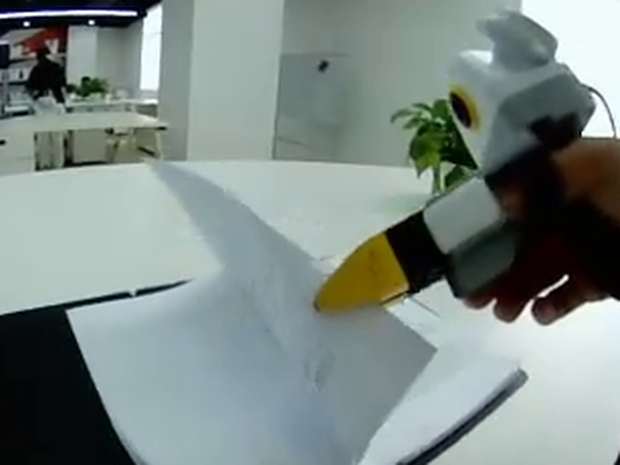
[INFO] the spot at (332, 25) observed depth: 353.5 cm.
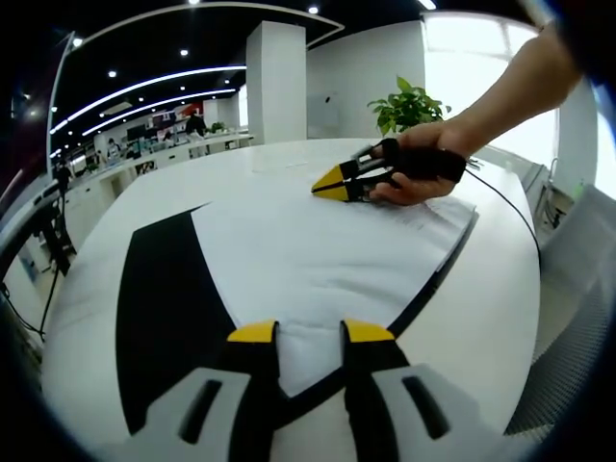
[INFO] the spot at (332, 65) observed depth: 271.5 cm.
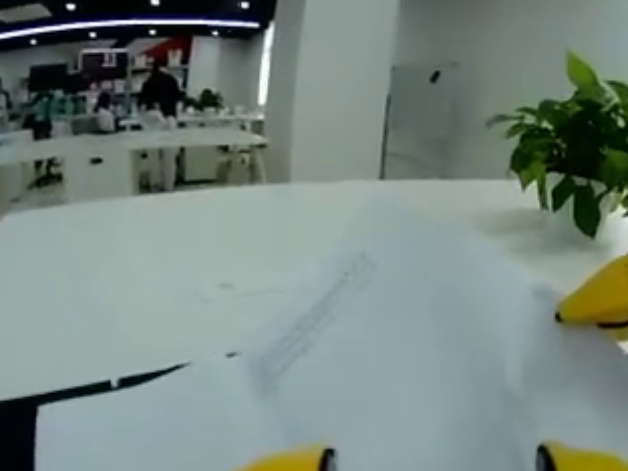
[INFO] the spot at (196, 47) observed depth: 651.9 cm.
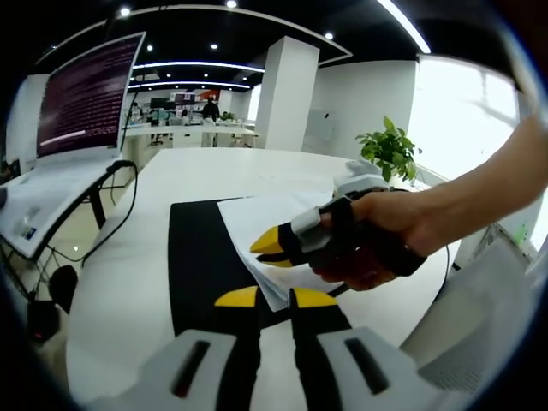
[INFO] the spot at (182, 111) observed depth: 368.6 cm.
